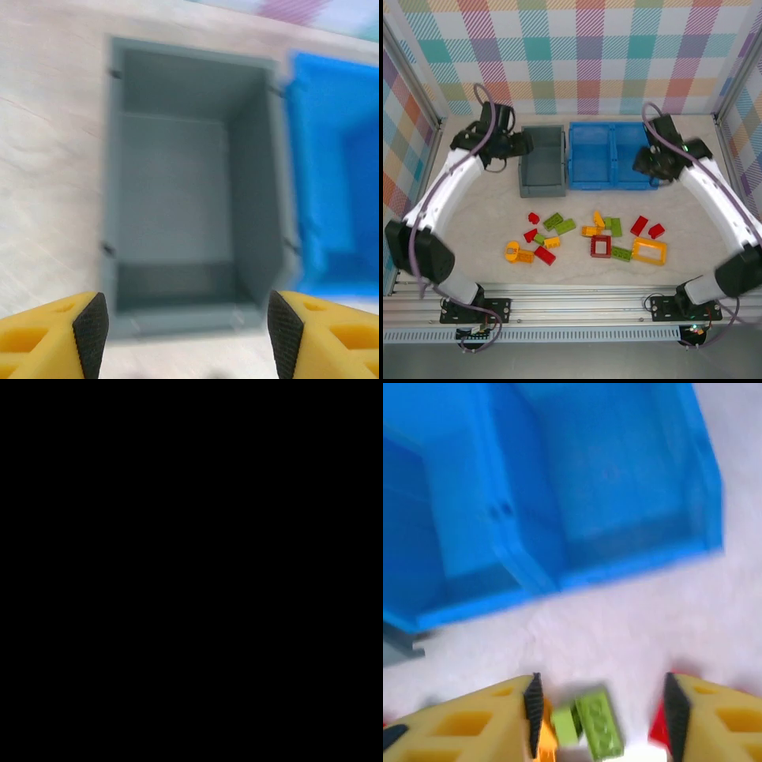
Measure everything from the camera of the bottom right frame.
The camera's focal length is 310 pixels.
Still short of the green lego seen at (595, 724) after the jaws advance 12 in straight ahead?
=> nope
